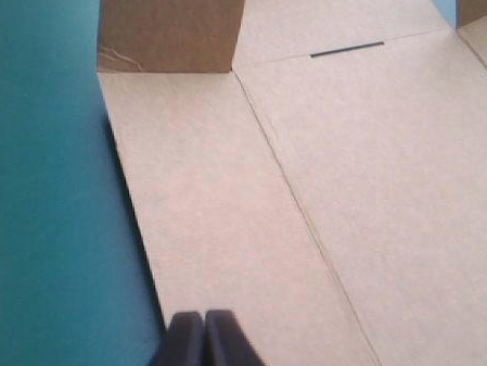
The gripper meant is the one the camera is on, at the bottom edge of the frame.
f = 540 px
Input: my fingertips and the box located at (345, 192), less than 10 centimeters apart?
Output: No
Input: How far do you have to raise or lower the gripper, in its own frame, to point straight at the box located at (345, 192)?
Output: Down by 2.4 centimeters
